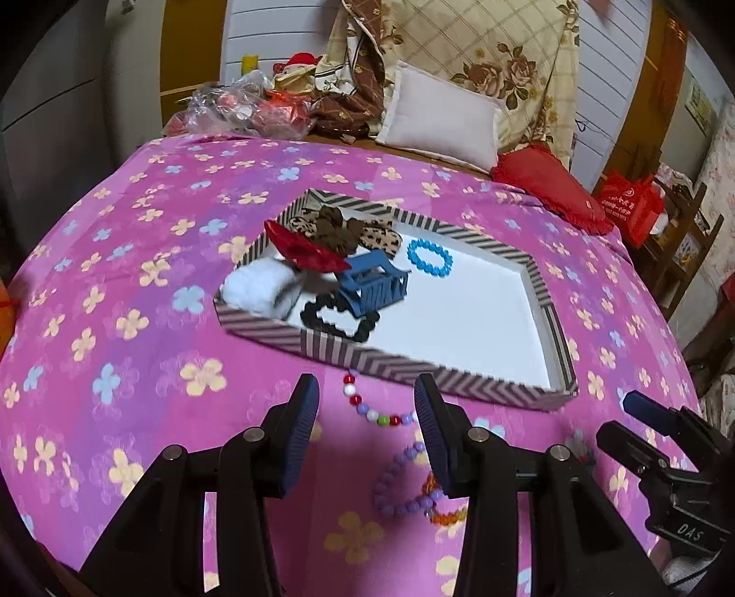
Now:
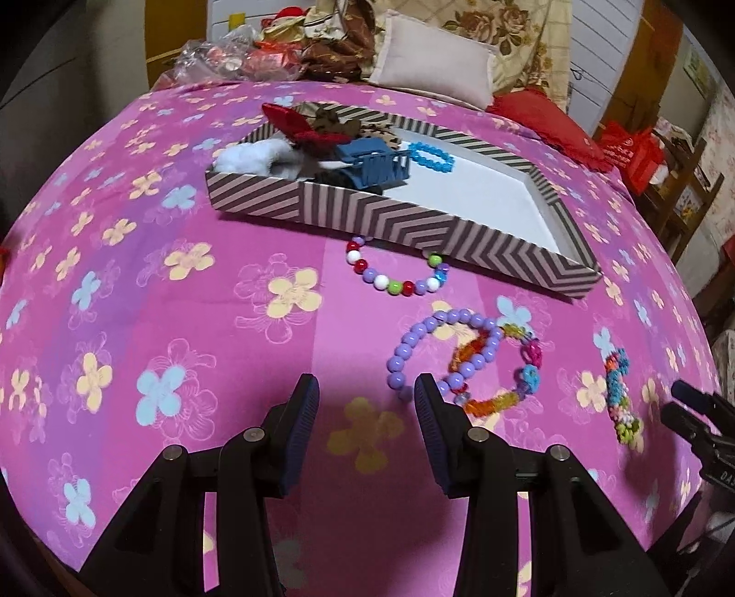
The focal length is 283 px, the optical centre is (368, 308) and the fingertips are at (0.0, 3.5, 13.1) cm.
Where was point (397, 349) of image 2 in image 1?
[381, 476]
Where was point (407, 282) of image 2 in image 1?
[394, 416]
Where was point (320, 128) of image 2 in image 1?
[323, 238]
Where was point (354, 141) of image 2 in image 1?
[354, 258]
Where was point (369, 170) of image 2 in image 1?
[367, 296]
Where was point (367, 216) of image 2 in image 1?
[362, 361]
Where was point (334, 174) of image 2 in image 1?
[334, 296]
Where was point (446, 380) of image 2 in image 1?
[418, 500]
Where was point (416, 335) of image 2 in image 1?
[398, 465]
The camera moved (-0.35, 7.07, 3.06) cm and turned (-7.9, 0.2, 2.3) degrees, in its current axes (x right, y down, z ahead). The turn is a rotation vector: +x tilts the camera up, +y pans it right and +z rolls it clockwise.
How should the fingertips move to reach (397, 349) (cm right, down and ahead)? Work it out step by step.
Match in image 1: (381, 476)
Lens distortion: too large to triangulate
Estimated depth: about 16.2 cm
Right of the camera = (x - centre x) * depth / focal length = (397 - 368) * 16.2 / 283 = 1.7 cm
Down from the camera = (y - centre y) * depth / focal length = (349 - 308) * 16.2 / 283 = 2.3 cm
Offset = (right, down, depth) - fingertips = (1.7, 2.3, 16.2) - (0.0, 3.5, 13.1) = (1.7, -1.2, 3.1) cm
Is that point where the fingertips would close? no
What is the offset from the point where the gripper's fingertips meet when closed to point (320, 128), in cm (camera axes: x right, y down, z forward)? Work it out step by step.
Match in image 1: (323, 238)
Lens distortion: too large to triangulate
Estimated depth: about 24.0 cm
Right of the camera: about -4.7 cm
Down from the camera: about -18.1 cm
Offset = (right, down, depth) - fingertips = (-4.7, -18.1, 24.0) - (0.0, 3.5, 13.1) = (-4.7, -21.6, 10.9) cm
Is that point where the fingertips would close? no
